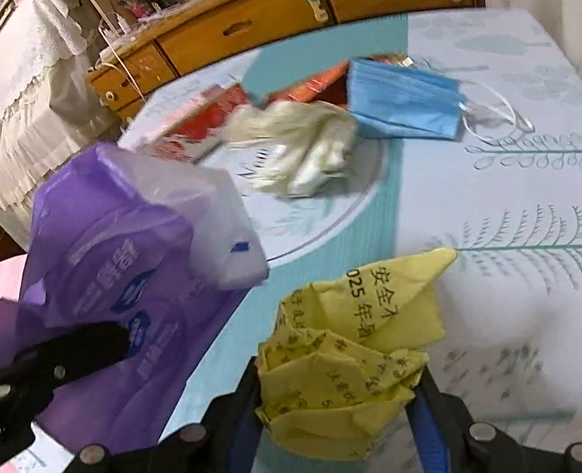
I'd like the distance from the camera to the surface at [566, 429]. Answer: about 111 mm
What distance separates the surface at [291, 437] from the camera? Answer: about 90 mm
What's the z-distance of the surface at [432, 239] from the camera? Answer: about 203 mm
depth from camera for the surface at [334, 33] Answer: about 443 mm
hey which is further back, the surface at [512, 203] or the surface at [574, 31] Answer: the surface at [574, 31]
What is the depth value of the surface at [419, 52]? Answer: about 336 mm
